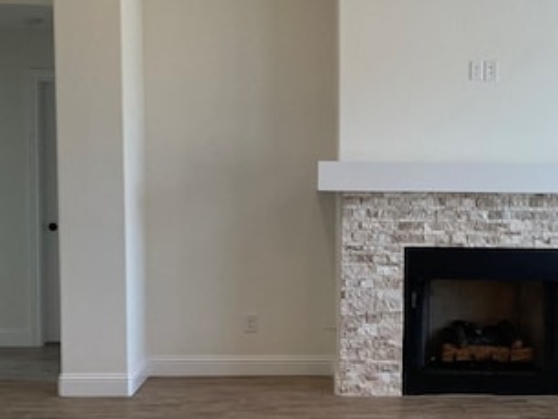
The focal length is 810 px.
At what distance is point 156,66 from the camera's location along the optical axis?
5.17 m

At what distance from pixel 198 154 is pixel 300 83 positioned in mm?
786

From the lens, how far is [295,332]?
519cm

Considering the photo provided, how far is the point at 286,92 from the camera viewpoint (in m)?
5.15

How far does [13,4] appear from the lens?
5.25 m

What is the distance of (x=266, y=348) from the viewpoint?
5198 millimetres

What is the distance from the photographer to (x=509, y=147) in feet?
15.4

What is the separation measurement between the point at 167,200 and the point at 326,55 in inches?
53.2

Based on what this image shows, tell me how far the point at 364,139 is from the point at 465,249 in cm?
87

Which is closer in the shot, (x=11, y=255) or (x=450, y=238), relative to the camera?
(x=450, y=238)

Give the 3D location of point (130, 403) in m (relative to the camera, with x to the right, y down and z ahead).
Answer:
(-0.82, 1.09, 4.57)

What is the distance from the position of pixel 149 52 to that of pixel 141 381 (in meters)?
2.03

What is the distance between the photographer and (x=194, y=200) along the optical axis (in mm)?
5179

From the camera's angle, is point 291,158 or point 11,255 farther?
point 11,255

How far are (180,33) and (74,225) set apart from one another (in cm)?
138

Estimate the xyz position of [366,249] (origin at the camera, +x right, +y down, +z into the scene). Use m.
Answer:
(0.51, 0.24, 4.66)

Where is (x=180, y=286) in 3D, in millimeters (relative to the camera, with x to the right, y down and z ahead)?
(-618, 492, 5196)

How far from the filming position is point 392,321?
4.66 metres

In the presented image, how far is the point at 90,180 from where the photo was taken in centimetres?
472

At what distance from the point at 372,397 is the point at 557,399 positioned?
1079 mm
